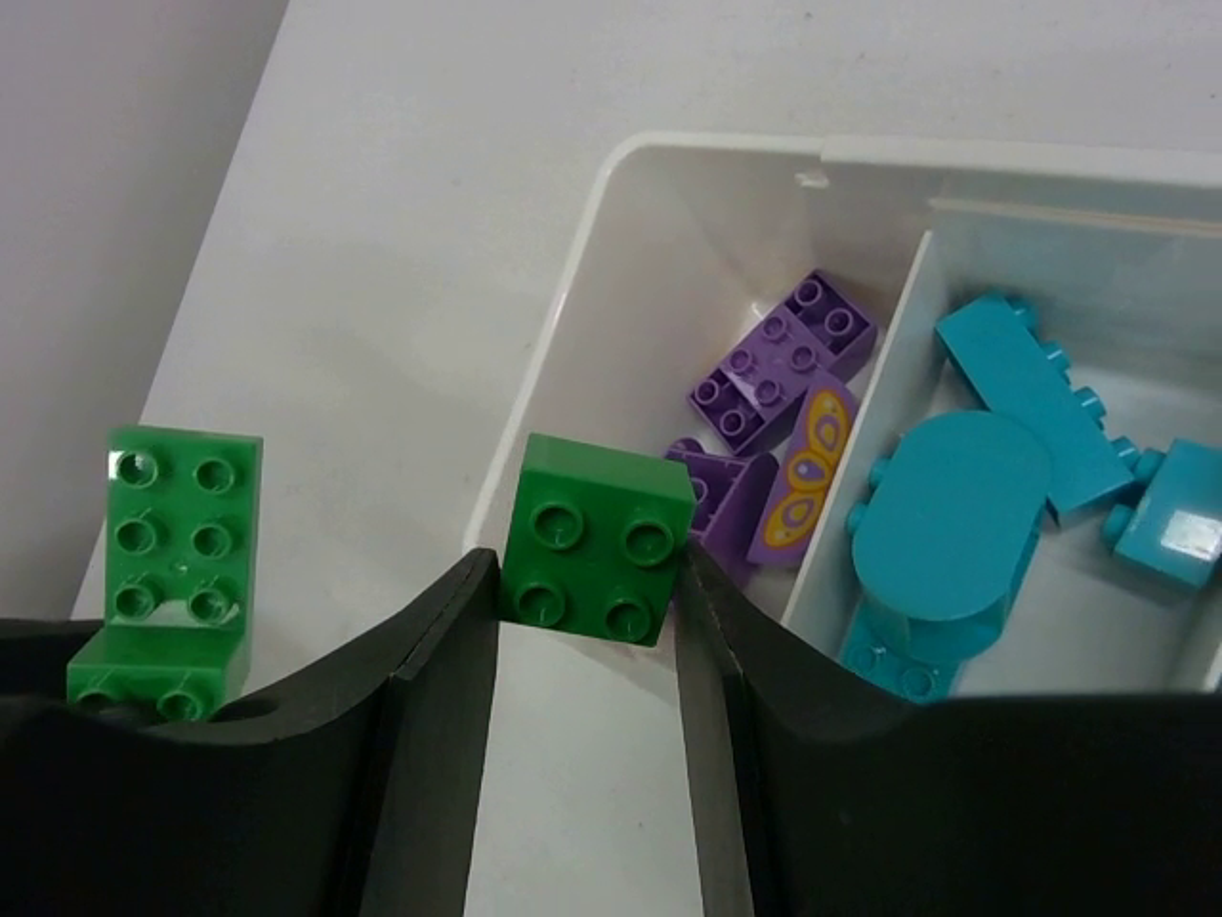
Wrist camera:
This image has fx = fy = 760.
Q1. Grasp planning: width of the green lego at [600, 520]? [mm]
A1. It measures about 30 mm.

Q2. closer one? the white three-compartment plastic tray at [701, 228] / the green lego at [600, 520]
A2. The green lego is the nearer one.

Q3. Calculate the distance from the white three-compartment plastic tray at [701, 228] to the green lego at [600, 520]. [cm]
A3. I'd say 15.0 cm.

